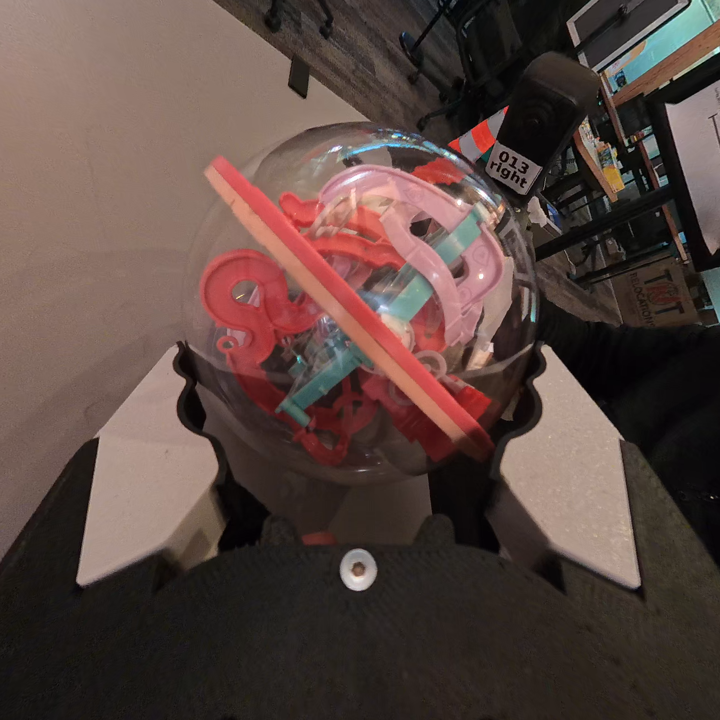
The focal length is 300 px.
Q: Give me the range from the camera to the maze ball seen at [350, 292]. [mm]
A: 78 mm, roughly.
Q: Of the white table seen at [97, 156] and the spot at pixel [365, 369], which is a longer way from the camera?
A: It would be the white table seen at [97, 156].
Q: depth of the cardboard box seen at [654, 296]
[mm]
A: The cardboard box seen at [654, 296] sits about 4417 mm away.
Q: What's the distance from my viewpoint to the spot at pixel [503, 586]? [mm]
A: About 47 mm from the camera.
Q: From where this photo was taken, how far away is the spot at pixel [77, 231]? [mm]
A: 166 mm, roughly.
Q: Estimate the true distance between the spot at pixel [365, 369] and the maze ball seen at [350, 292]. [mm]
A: Around 26 mm, point to point.
